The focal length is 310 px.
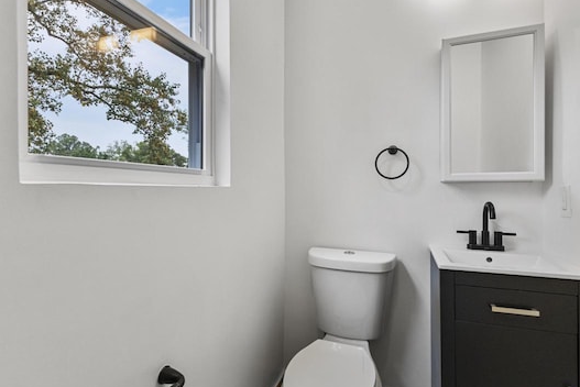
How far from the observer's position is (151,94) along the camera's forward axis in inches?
40.7

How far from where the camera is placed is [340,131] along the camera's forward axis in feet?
5.87

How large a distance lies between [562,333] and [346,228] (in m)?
0.99

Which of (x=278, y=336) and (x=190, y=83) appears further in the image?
(x=278, y=336)

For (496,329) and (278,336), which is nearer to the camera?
(496,329)

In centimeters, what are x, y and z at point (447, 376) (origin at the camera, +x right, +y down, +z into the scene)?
(62, 71, 122)

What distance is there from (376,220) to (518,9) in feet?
4.05

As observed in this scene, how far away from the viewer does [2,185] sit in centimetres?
56

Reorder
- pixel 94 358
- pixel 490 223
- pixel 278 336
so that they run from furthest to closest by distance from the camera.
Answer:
1. pixel 278 336
2. pixel 490 223
3. pixel 94 358

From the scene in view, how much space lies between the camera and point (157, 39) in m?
1.06

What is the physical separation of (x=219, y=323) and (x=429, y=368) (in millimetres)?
1167

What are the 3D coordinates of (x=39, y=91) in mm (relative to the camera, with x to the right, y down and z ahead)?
(-556, -227, 709)

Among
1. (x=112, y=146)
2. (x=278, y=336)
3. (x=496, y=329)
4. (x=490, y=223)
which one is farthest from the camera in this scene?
(x=278, y=336)

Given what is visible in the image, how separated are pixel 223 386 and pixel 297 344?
74 centimetres

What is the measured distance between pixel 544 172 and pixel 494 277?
0.58m

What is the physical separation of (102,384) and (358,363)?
38.8 inches

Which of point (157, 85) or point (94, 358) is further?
point (157, 85)

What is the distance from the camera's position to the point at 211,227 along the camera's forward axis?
1176 mm

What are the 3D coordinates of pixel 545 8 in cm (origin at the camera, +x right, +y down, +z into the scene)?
(120, -87, 142)

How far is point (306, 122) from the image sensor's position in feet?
6.09

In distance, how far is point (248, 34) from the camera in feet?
4.80

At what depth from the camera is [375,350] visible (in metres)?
1.74

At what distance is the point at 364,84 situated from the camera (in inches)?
68.2
